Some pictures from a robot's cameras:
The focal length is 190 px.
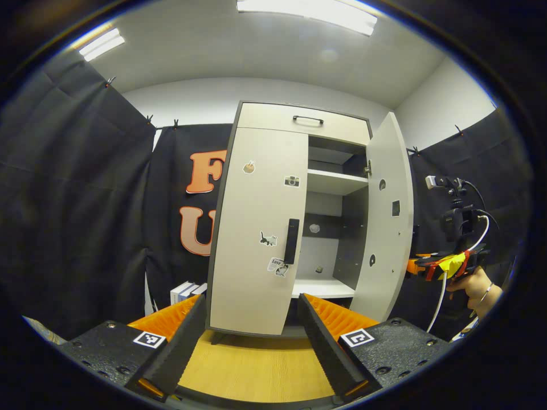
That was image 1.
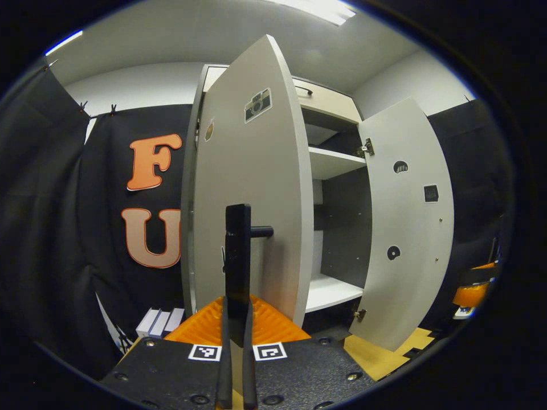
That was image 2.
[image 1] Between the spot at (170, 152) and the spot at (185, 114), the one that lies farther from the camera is the spot at (185, 114).
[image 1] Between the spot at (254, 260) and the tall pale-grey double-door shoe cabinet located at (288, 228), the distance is 0.15 metres.
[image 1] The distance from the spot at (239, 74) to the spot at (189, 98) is 0.75 metres.
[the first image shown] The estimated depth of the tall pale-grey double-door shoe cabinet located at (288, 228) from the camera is 0.54 metres.
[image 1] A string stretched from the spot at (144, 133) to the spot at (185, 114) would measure 0.80 metres.
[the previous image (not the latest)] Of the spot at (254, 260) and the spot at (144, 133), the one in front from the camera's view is the spot at (254, 260).
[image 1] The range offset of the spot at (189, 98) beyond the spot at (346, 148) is 0.94 metres.
